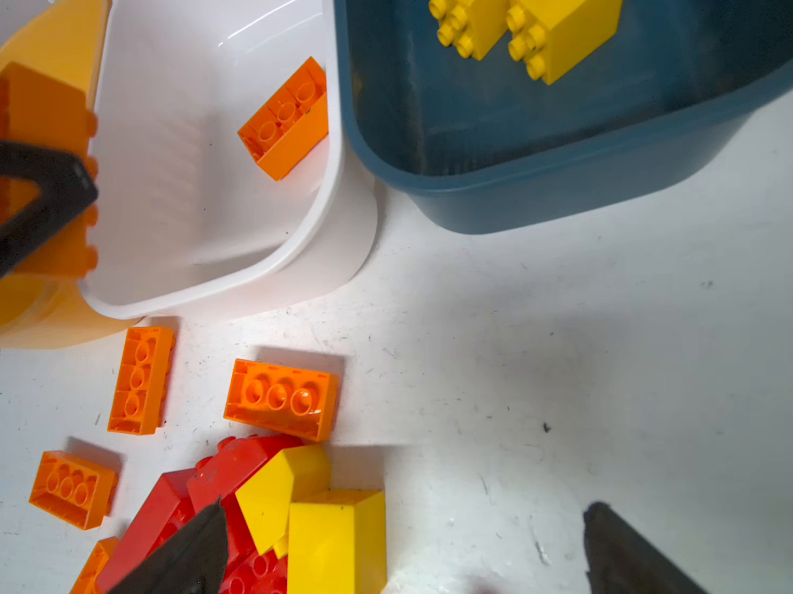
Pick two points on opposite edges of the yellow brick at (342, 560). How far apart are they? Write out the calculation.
True span: about 4.1 cm
Edge pixels: (289, 560), (385, 560)
Apparent span = 385 - 289 = 96 px
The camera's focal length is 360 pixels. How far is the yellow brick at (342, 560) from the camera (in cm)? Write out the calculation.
Depth = focal length * true span / apparent span = 360 * 4.1 / 96 = 15.4 cm
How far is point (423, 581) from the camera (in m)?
0.16
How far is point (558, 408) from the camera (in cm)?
15.6
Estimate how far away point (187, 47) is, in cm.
27.1
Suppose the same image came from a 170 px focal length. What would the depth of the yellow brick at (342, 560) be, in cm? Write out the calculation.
Depth = focal length * true span / apparent span = 170 * 4.1 / 96 = 7.3 cm
